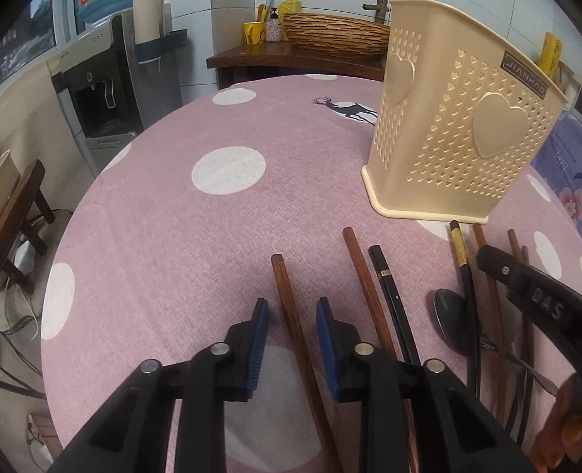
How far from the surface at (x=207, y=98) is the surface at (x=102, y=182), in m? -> 0.213 meters
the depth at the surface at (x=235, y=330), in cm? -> 8.8 centimeters
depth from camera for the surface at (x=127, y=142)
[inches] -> 23.7 inches
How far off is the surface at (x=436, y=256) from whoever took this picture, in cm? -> 15.0 centimeters
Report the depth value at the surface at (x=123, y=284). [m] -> 0.130 meters
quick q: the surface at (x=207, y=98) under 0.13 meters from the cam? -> no
